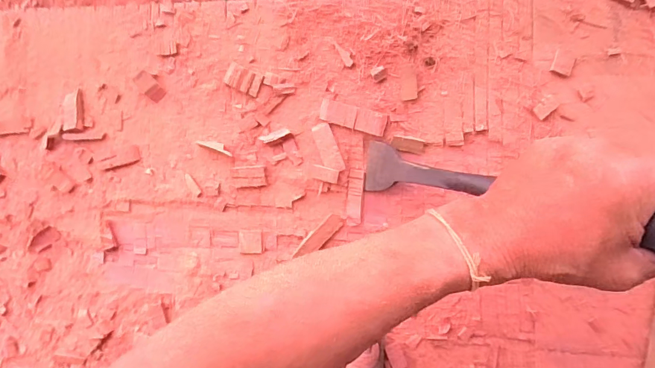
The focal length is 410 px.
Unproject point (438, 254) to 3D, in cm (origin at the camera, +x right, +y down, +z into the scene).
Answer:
(6.4, 4.1, 23.9)

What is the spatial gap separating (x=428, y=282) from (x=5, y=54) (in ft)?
1.856

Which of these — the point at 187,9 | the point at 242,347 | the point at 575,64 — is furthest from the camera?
the point at 187,9

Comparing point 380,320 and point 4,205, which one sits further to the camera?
point 4,205

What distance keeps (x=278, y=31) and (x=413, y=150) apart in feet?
0.634

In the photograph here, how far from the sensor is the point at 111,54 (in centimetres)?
47.8

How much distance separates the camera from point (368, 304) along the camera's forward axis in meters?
0.231

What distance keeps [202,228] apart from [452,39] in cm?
33.7

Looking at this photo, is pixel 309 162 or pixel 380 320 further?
pixel 309 162

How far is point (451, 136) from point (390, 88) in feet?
0.262

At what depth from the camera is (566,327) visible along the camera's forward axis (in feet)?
1.349

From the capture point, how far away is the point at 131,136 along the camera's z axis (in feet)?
1.572

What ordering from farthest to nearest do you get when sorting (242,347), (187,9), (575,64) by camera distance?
(187,9) > (575,64) > (242,347)

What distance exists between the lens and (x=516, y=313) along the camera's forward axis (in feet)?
1.378

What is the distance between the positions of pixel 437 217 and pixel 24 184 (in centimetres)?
49.6

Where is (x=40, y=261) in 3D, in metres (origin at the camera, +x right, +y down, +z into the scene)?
(-0.349, 0.094, 0.503)

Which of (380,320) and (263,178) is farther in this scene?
(263,178)

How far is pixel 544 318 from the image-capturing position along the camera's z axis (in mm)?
415

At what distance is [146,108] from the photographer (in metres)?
0.474

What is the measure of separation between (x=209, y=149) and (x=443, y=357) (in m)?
0.336

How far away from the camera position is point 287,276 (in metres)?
0.236

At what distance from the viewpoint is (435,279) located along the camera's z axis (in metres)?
0.234

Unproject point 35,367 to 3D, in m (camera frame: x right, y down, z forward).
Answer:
(-0.355, 0.222, 0.502)
